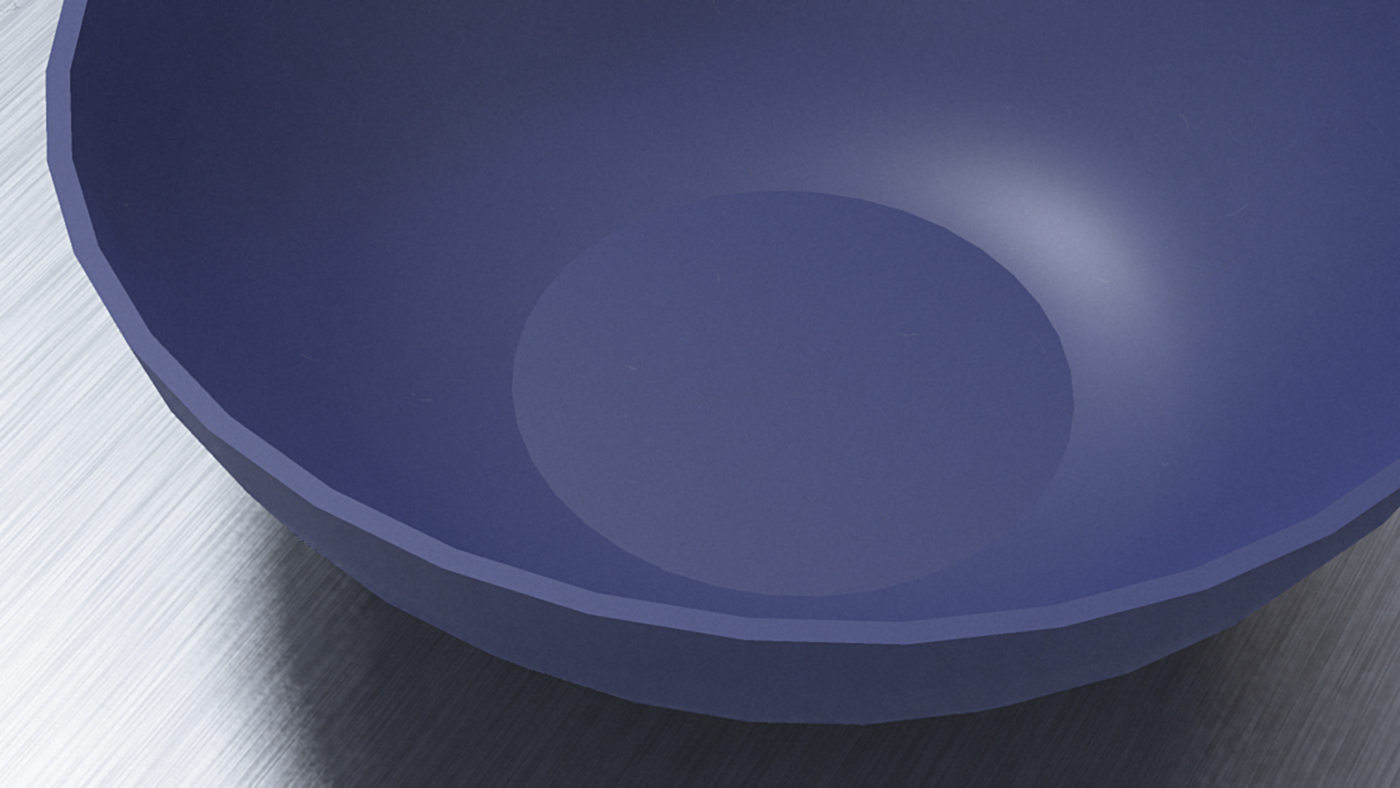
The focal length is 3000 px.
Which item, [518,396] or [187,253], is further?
[518,396]

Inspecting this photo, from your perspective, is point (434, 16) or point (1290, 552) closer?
point (1290, 552)

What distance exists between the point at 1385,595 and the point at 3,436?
0.624ft

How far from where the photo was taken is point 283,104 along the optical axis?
421 millimetres

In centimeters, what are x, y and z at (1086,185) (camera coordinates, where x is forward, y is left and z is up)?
(44.3, -5.7, 3.1)

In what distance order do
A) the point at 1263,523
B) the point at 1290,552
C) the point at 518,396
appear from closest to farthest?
the point at 1290,552 → the point at 1263,523 → the point at 518,396

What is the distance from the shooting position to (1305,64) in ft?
1.396

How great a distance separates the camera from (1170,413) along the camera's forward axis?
41.5cm

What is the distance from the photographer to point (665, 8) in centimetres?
45.6

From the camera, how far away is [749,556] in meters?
0.399

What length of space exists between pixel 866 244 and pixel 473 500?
7.7 cm

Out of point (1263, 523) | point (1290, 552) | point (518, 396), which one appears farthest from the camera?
point (518, 396)

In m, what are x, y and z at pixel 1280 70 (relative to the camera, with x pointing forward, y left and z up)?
(0.428, -0.083, 0.046)

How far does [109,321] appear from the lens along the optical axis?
43.2 centimetres

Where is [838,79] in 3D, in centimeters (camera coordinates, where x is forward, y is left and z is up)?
(45.7, -2.1, 4.8)

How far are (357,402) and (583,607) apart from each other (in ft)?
0.320

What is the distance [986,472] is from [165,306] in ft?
0.374

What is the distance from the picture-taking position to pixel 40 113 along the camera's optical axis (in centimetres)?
46.3

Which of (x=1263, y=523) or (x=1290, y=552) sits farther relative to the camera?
(x=1263, y=523)

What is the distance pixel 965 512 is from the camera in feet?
1.331

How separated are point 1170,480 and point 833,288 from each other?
0.060 m

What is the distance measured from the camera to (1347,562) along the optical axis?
1.334 ft

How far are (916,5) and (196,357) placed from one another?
0.449 feet
